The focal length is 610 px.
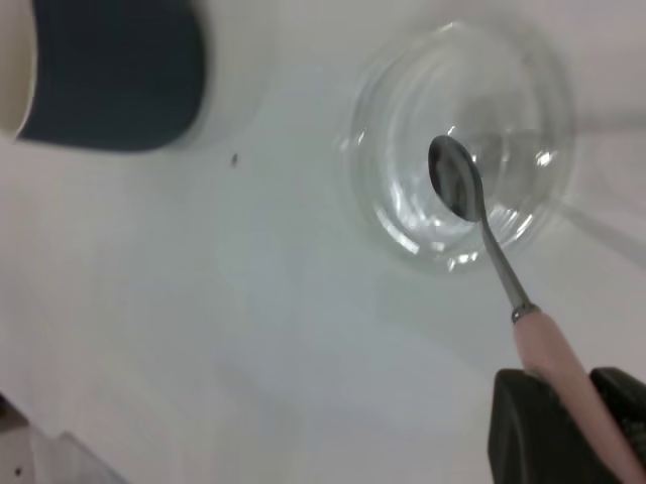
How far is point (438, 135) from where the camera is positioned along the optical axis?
8.90 inches

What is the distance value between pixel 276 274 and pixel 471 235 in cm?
11.4

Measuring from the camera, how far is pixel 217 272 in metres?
0.34

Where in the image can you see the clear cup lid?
(404, 217)

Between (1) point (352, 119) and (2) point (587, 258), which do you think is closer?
(2) point (587, 258)

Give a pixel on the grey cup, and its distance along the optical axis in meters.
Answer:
(111,71), 0.276 meters

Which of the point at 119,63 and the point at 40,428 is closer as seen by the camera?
the point at 119,63

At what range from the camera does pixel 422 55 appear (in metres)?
0.23

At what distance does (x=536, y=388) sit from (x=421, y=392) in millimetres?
138

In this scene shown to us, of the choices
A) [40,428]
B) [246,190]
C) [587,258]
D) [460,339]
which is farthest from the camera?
[40,428]

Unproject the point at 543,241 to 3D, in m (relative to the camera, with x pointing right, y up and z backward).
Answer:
(0.074, 0.002, -0.203)

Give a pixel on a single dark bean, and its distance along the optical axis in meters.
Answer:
(233, 158), 0.317 meters

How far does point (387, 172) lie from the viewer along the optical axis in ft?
0.81

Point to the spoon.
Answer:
[459,182]

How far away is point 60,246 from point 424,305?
0.36 m

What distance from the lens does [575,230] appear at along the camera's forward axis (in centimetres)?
19.5

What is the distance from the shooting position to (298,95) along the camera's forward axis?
277 mm

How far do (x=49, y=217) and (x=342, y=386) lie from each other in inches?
13.04

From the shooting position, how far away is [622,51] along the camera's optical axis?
0.18 meters

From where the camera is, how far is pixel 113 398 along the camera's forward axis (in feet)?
1.51

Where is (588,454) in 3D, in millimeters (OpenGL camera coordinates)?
(40, -30, -91)
